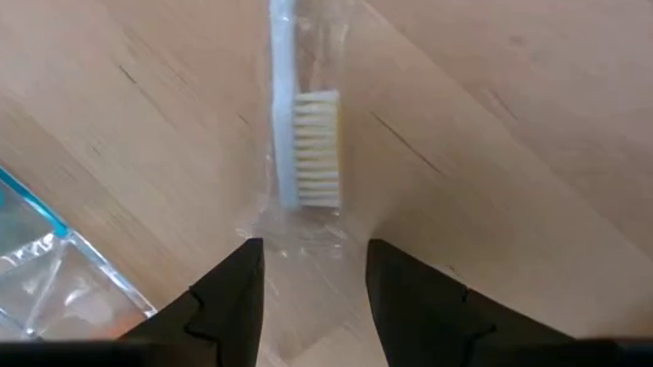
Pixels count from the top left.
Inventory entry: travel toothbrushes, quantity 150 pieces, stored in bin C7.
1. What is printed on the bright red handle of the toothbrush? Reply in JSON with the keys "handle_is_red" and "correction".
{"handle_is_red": false, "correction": "The toothbrush handle is white or pale blue, not bright red."}
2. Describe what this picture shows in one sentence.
A toothbrush in clear plastic wrapping lies on a light wooden surface between two black gripper fingers, with part of a clear, shiny item with a teal edge at the left.
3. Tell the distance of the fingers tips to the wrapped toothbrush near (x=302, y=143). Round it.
approximately 3 cm
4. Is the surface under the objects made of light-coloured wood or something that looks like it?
Yes, the surface has a light wood look.
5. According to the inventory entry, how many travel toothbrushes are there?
150 pieces
